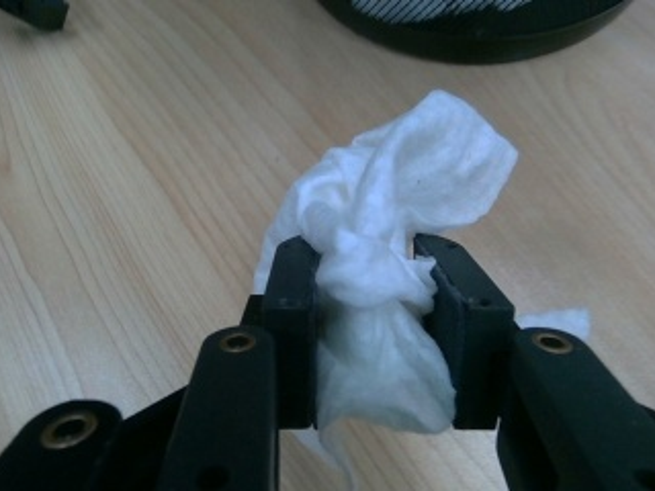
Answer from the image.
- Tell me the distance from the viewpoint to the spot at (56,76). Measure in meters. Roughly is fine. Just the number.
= 0.23
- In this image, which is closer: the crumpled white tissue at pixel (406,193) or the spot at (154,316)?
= crumpled white tissue at pixel (406,193)
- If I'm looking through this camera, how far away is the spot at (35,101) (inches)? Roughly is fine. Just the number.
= 9
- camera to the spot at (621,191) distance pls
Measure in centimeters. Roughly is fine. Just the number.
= 18
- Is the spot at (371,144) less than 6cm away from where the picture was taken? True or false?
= False
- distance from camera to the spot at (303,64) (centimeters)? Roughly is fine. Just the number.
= 22
